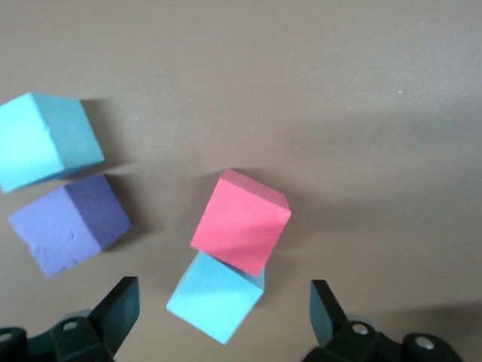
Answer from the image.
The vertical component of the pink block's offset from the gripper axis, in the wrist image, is 3.4 centimeters up.
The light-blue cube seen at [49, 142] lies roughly 17.6 centimeters from the fingertips.
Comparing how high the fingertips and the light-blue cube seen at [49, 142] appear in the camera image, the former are lower.
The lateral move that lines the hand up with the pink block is 1.3 centimeters to the right.
